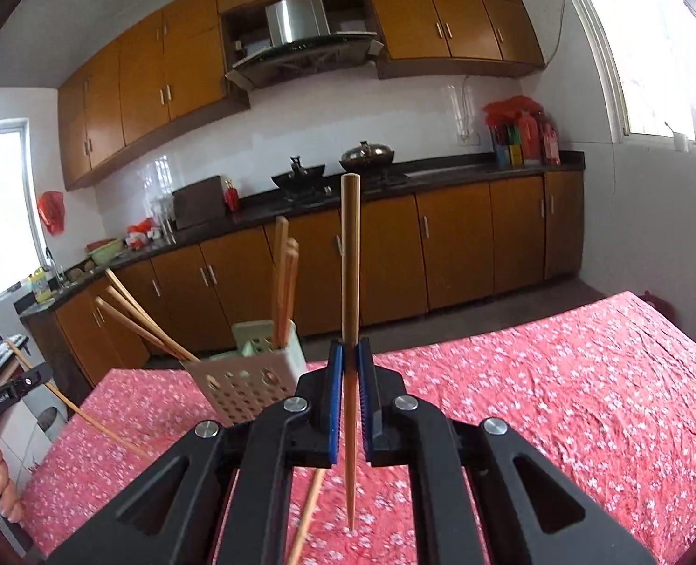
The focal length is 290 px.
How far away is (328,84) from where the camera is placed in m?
1.568

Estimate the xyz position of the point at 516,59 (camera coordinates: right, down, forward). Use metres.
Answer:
(1.062, -1.398, 1.159)

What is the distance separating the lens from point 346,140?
172.1 centimetres

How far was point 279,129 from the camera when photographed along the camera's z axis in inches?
66.04

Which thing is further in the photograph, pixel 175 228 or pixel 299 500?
pixel 175 228

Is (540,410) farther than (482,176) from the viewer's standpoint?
No

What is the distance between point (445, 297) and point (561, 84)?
64.12 inches

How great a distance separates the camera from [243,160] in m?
1.747

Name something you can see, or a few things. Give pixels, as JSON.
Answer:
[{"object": "loose wooden chopstick", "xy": [307, 523]}]

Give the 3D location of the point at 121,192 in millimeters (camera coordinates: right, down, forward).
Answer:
(-1896, -740, 1764)

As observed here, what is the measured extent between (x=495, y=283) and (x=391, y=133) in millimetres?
1159

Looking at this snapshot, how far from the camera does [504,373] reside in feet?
1.149

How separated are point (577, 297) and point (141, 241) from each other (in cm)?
300.9

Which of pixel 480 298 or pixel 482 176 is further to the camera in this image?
pixel 480 298

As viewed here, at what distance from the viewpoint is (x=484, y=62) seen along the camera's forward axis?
1234mm

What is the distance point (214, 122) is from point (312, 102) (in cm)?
70.8

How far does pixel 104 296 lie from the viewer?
1.326 meters

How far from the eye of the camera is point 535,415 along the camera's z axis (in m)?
0.269
